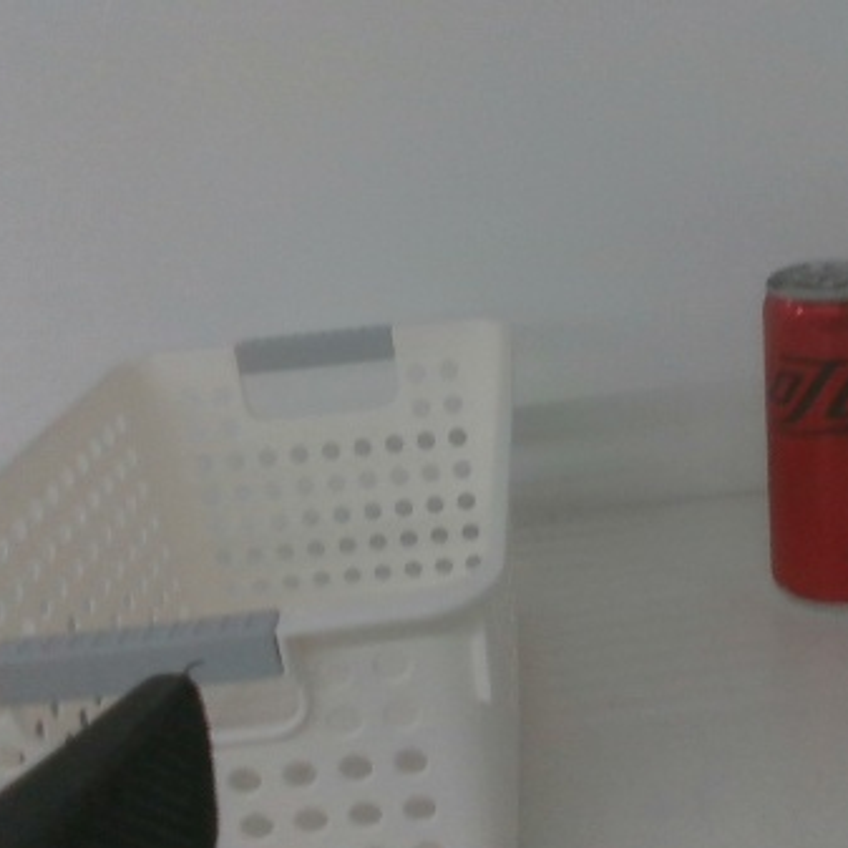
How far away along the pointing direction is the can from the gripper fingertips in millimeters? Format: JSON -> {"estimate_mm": 335}
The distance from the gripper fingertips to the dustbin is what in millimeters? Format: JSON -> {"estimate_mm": 435}
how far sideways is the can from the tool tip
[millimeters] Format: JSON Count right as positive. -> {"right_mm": 122}
